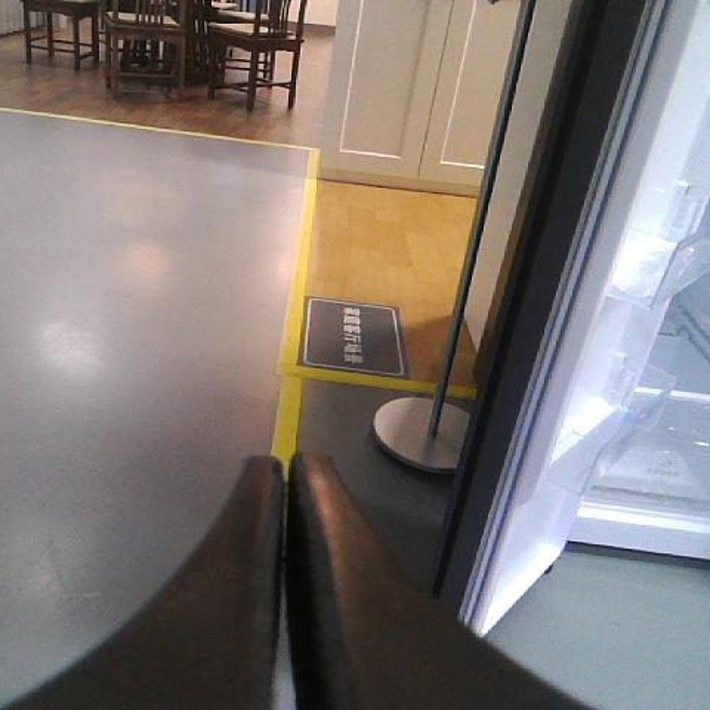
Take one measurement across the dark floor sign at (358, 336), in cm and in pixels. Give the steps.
Physical size ≈ 28.7 cm
Edge pixels: (304, 330), (402, 342)
Apparent size = √((402 - 304)² + (342 - 330)²) = 99 px
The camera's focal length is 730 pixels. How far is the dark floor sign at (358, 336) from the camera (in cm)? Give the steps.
Depth = focal length · physical size / apparent size = 730 · 28.7 / 99 = 211.6 cm
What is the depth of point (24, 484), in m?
1.456
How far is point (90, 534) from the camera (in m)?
1.352
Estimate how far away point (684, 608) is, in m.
1.324
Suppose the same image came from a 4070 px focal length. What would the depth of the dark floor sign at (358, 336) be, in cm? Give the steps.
Depth = focal length · physical size / apparent size = 4070 · 28.7 / 99 = 1179.9 cm
